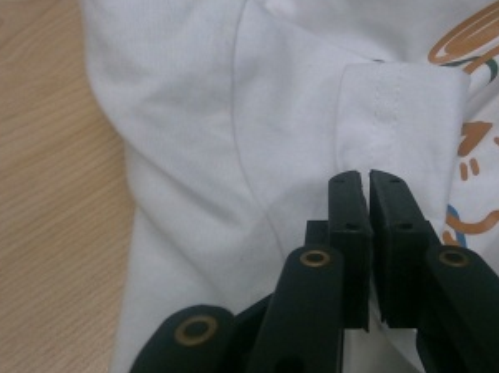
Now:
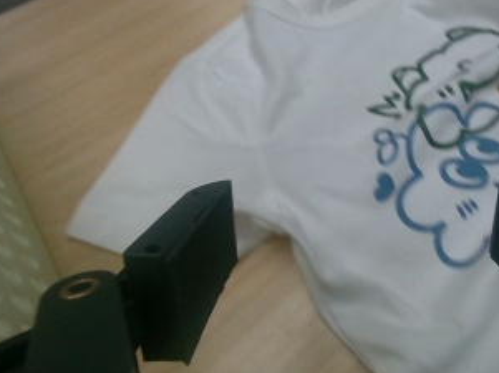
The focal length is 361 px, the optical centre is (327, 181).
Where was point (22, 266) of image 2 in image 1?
out of view
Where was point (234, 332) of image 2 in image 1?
out of view
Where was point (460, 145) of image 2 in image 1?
hidden
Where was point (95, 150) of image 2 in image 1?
out of view
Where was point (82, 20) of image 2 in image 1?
out of view
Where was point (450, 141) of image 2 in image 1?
hidden
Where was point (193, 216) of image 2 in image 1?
on the gripper
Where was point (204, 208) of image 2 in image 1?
on the gripper
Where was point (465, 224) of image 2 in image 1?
out of view
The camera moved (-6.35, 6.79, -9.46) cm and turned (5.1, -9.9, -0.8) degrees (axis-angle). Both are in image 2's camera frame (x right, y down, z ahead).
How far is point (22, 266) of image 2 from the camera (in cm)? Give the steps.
Match in image 1: out of view, so can't triangulate
Depth ≈ 15.9 cm
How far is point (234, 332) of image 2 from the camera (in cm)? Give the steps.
Match in image 1: out of view, so can't triangulate
Depth ≈ 16.7 cm
